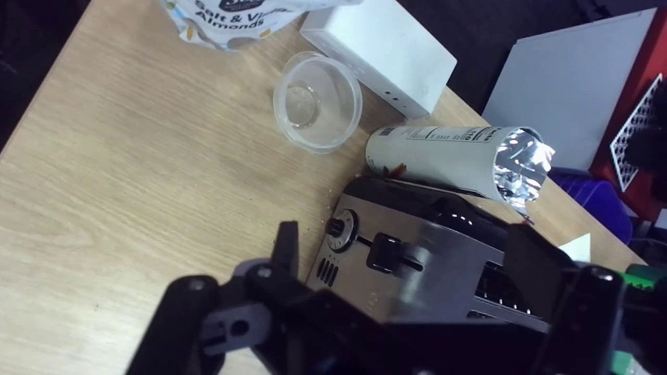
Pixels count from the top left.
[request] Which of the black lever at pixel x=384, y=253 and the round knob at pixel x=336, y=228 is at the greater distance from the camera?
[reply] round knob
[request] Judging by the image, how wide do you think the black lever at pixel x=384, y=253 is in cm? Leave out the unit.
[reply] 2.9
